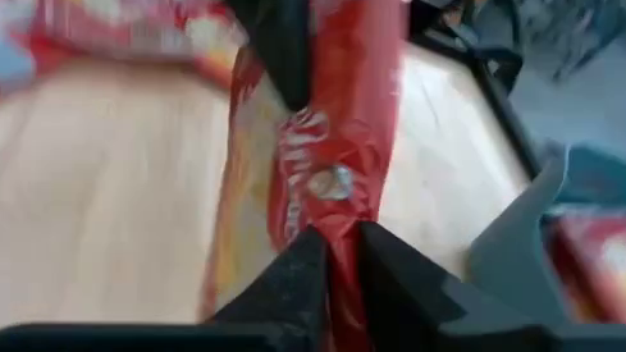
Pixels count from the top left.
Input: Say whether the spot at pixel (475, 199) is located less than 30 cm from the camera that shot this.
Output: no
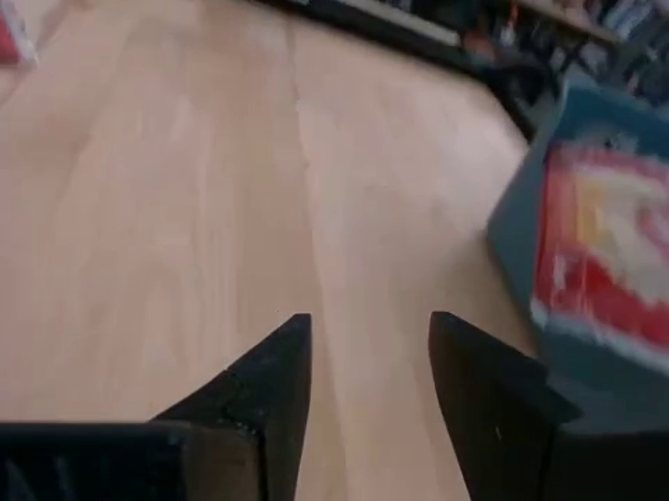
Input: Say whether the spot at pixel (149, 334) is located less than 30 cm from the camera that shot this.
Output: yes
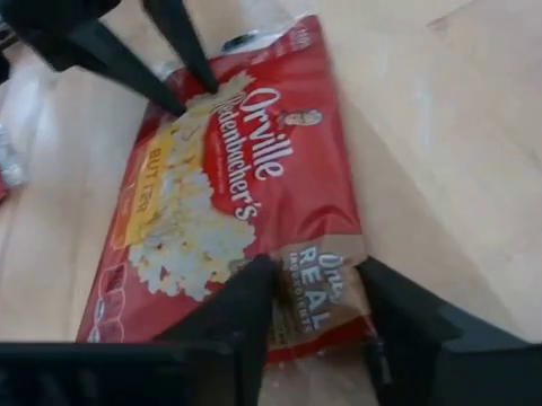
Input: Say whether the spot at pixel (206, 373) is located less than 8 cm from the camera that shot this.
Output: yes
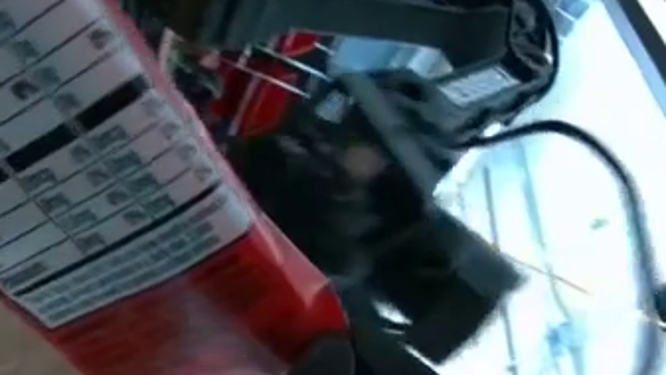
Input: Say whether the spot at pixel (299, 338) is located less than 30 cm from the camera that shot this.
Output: yes
